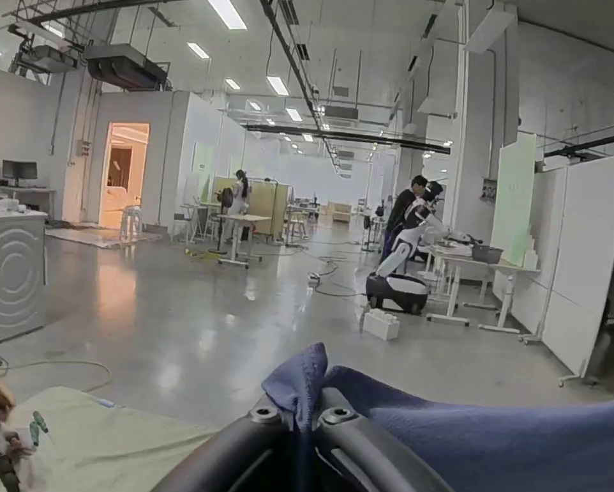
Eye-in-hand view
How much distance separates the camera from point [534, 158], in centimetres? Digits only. 332.0
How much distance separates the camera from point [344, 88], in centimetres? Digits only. 764.1
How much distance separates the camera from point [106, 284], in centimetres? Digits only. 361.5
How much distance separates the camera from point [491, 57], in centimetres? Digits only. 515.7
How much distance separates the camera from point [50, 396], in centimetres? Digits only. 86.7
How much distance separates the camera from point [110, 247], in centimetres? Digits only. 533.5
